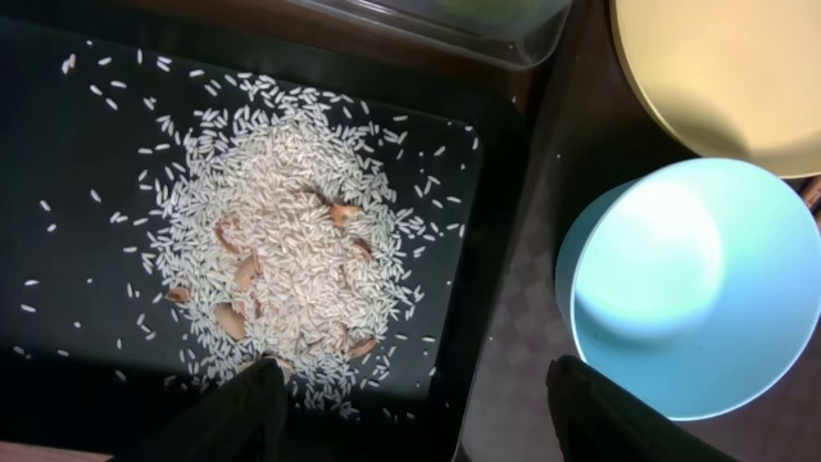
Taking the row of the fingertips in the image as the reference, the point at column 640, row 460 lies below it.
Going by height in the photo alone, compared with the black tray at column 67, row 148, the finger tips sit lower.
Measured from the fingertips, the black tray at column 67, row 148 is 8.1 inches away.
